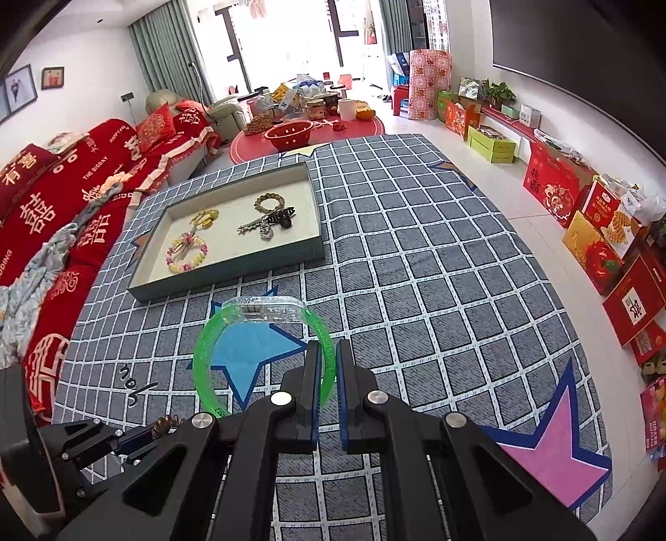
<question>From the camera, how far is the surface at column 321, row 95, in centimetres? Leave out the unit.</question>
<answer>109.3</answer>
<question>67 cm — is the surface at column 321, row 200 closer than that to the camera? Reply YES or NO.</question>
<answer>YES</answer>
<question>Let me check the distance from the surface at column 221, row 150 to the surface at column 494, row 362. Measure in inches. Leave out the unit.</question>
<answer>107.8</answer>
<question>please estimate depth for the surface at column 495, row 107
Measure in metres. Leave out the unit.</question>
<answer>1.458</answer>
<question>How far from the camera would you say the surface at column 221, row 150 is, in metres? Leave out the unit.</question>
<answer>2.183</answer>
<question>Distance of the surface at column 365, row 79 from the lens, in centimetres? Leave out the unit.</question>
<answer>339.1</answer>
